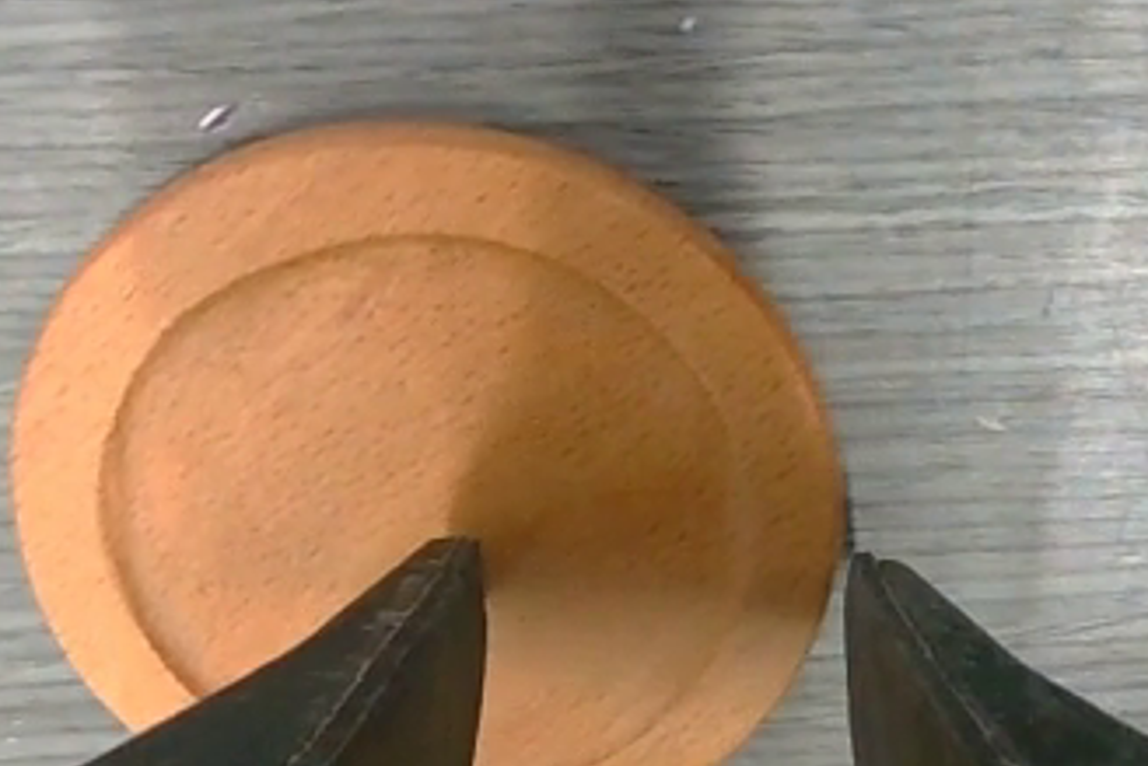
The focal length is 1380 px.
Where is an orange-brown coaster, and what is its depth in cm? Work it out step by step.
Location: (365, 344)
Endpoints: (48, 323), (817, 614)
Apparent size = sqrt((817 - 48)**2 + (614 - 323)**2) = 822 px
Actual size ~ 8.8 cm
Distance from the camera = focal length * actual size / apparent size = 1380 * 8.8 / 822 = 14.8 cm
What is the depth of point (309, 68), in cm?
13.5
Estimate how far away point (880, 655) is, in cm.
12.5
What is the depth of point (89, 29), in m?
0.133
